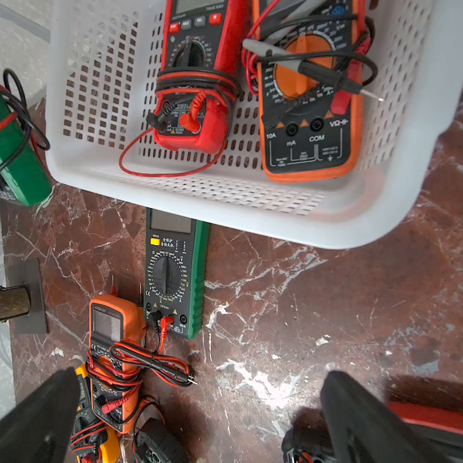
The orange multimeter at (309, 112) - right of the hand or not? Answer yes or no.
yes
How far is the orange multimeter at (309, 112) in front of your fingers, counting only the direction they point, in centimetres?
16 centimetres
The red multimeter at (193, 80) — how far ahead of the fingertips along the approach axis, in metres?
0.20 metres
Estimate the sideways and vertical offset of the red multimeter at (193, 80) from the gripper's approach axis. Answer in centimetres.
1 centimetre left, 10 centimetres up
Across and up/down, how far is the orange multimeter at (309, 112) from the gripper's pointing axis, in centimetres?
9 centimetres right, 8 centimetres up
